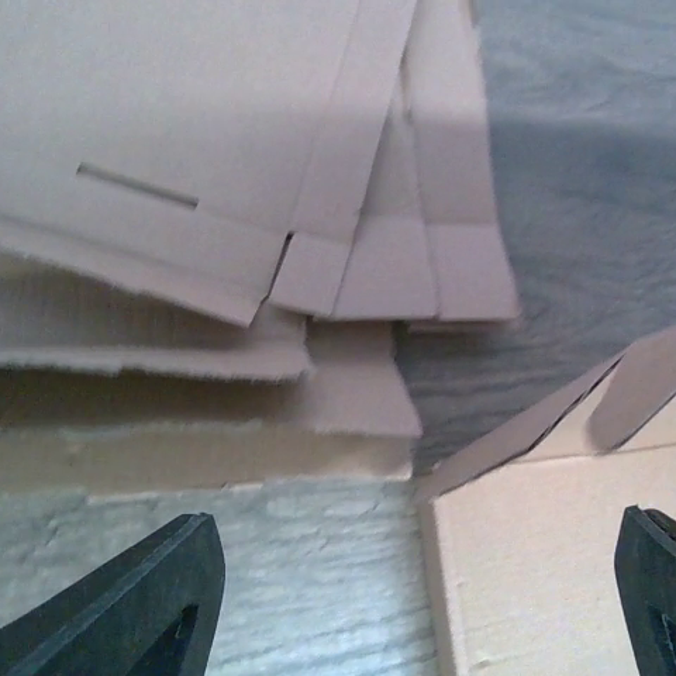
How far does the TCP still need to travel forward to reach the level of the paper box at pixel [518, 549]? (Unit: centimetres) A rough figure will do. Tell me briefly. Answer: Around 12 cm to go.
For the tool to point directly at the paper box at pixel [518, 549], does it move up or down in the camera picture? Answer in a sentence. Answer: Nudge it down.
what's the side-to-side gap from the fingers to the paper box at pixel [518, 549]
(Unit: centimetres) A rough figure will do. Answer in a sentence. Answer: It's 5 cm to the right.
